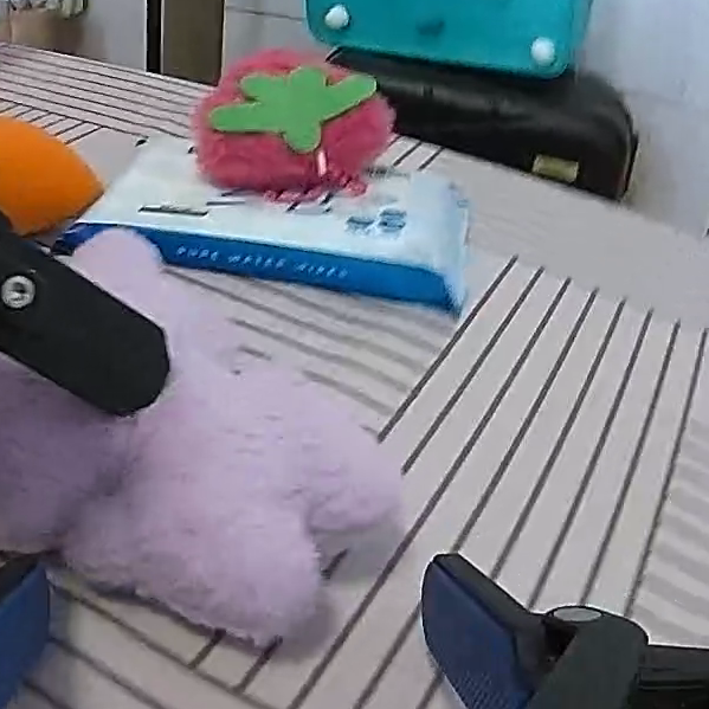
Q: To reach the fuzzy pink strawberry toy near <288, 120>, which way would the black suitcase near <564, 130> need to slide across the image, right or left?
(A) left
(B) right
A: (A)
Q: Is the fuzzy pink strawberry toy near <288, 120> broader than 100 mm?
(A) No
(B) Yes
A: (A)
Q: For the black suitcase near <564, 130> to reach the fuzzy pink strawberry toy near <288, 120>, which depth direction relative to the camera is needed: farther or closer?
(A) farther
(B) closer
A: (B)
